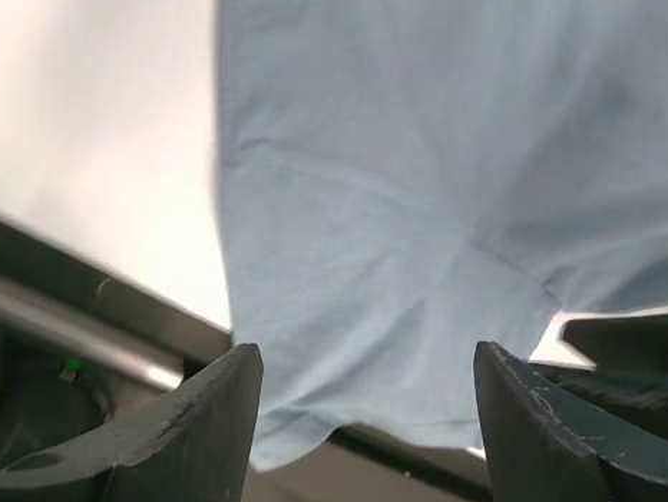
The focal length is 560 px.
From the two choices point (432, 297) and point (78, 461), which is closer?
point (78, 461)

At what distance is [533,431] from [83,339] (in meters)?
0.275

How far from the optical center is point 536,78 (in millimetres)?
310

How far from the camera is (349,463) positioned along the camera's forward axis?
366 millimetres

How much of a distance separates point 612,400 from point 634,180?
0.653 feet

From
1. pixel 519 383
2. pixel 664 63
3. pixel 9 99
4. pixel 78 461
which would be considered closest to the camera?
pixel 78 461

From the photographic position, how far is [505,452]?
11.3 centimetres

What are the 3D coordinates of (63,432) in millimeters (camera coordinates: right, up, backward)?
(-117, -78, -235)

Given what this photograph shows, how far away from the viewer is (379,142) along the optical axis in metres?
0.303

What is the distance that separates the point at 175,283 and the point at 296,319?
0.233 feet

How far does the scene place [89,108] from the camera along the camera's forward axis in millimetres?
275

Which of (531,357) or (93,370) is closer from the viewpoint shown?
(93,370)

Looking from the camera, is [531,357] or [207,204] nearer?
[207,204]

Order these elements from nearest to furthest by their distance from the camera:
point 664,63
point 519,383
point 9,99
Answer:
1. point 519,383
2. point 9,99
3. point 664,63

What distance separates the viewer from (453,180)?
1.048ft

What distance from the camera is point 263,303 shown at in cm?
32.0

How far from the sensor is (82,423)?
10.31 inches

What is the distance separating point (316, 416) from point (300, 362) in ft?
0.138

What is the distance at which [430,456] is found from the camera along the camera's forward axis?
38.5 centimetres

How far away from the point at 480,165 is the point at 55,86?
0.738 ft

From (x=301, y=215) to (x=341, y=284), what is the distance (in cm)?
4.8

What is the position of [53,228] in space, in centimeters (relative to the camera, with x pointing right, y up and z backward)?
(-14.5, 1.1, -29.0)

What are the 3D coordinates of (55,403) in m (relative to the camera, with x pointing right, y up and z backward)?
(-0.135, -0.074, -0.263)
